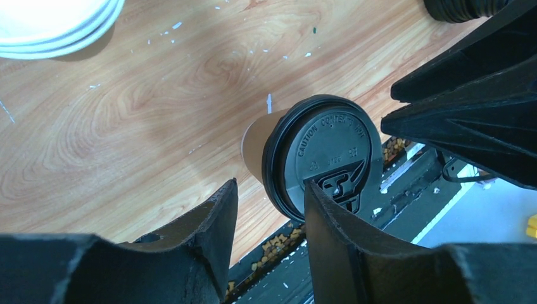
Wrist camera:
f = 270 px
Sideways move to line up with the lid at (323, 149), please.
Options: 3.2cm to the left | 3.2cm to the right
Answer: 3.2cm to the right
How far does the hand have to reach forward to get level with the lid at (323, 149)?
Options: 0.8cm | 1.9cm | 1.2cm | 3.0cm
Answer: 3.0cm
